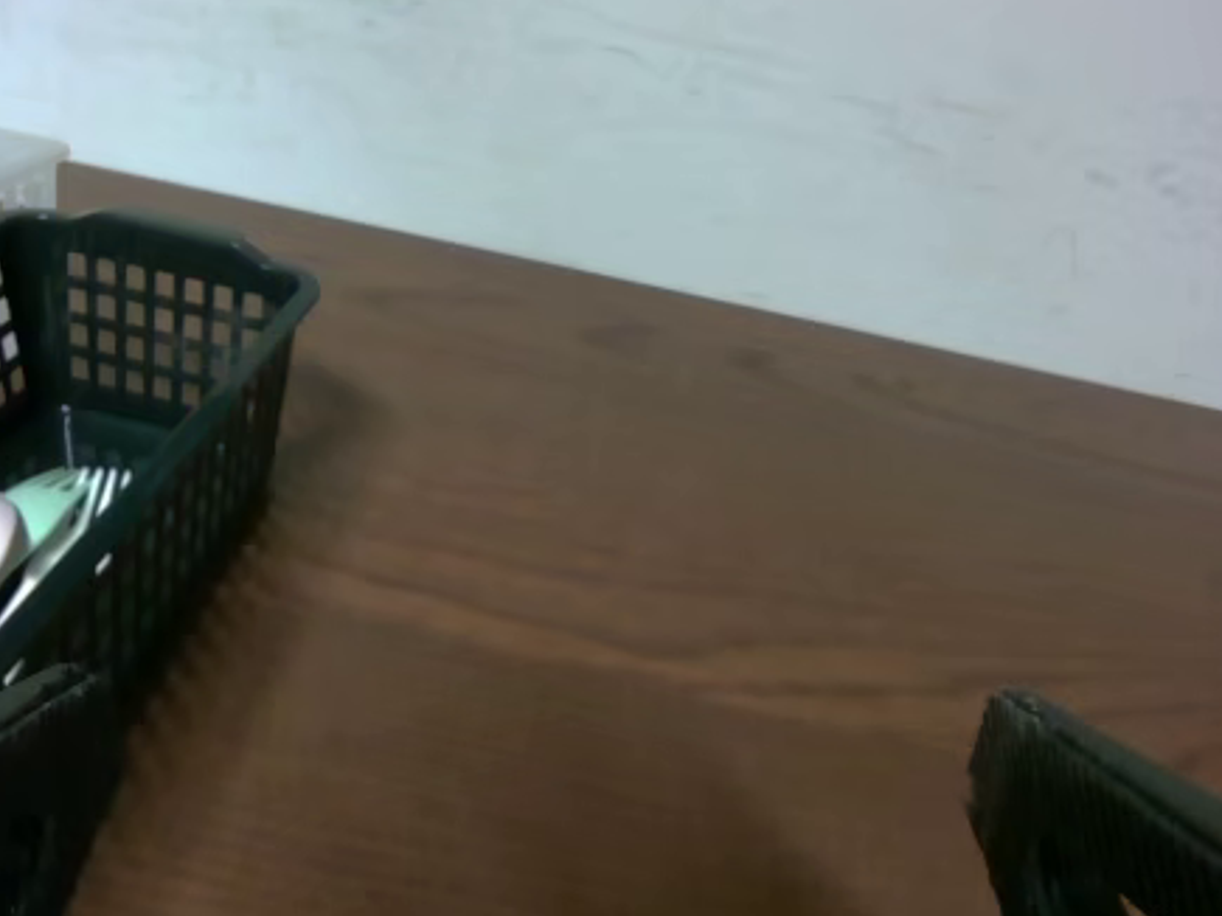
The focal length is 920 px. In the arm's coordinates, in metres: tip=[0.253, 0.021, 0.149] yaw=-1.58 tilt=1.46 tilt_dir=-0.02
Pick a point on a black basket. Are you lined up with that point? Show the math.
Black basket: pixel (74, 341)
Where the gripper would land if lowered straight down: below the picture
Gap right in the picture ≈ -0.176 m
Gap up in the picture ≈ 0.264 m
Picture right, in the arm's axes = (cos(yaw), sin(yaw)) = (cos(-1.58), sin(-1.58)) = (-0.009, -1.000)
Picture up, in the arm's axes = (-sin(yaw), cos(yaw)) = (1.000, -0.009)
Move = gap right * picture right + gap up * picture up = -0.176 * (-0.009, -1.000) + 0.264 * (1.000, -0.009) = (0.266, 0.174) m
New position = tip + move = (0.253, 0.021) + (0.266, 0.174) = (0.519, 0.195) m
Distance to move = sqrt(0.266^2 + 0.174^2) = 0.318 m
Lined up (within 0.02 m)? 0.318 >= 0.02, so no
